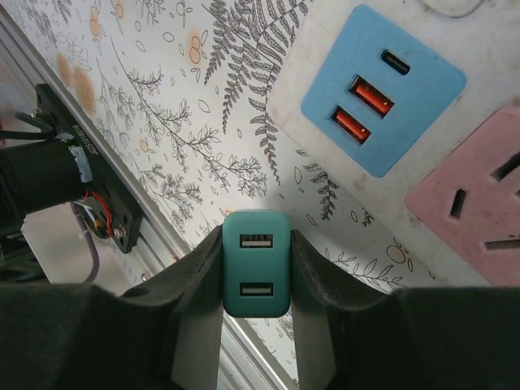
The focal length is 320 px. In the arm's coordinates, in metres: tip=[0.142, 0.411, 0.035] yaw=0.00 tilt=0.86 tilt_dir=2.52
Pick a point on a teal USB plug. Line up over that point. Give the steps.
Teal USB plug: at (255, 235)
Where the gripper would land: (287, 219)
Error right in the image ≈ 0.016 m (measured parallel to the ground, though from here the point appears left of the landing spot)
Error up in the image ≈ 0.014 m (measured parallel to the ground, though from here the point appears below the landing spot)
Image right, in the arm's axes = (cos(yaw), sin(yaw)) = (cos(0.00), sin(0.00)) = (1.000, 0.000)
Image up, in the arm's axes = (-sin(yaw), cos(yaw)) = (0.000, 1.000)
Move = error right * image right + error up * image up = 0.016 * (1.000, 0.000) + 0.014 * (0.000, 1.000) = (0.016, 0.014) m
Goal = tip + move = (0.142, 0.411) + (0.016, 0.014) = (0.158, 0.425) m
Distance to move = sqrt(0.016^2 + 0.014^2) = 0.021 m
Lined up already (within 0.02 m)? 0.021 >= 0.02, so no
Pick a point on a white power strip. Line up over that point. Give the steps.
White power strip: at (479, 41)
Where the gripper would land: (287, 219)
Error right in the image ≈ 0.072 m
Error up in the image ≈ 0.080 m
Image right, in the arm's axes = (cos(yaw), sin(yaw)) = (cos(0.00), sin(0.00)) = (1.000, 0.000)
Image up, in the arm's axes = (-sin(yaw), cos(yaw)) = (0.000, 1.000)
Move = error right * image right + error up * image up = 0.072 * (1.000, 0.000) + 0.080 * (0.000, 1.000) = (0.072, 0.080) m
Goal = tip + move = (0.142, 0.411) + (0.072, 0.080) = (0.214, 0.491) m
Distance to move = sqrt(0.072^2 + 0.080^2) = 0.108 m
Lined up already (within 0.02 m)? 0.108 >= 0.02, so no
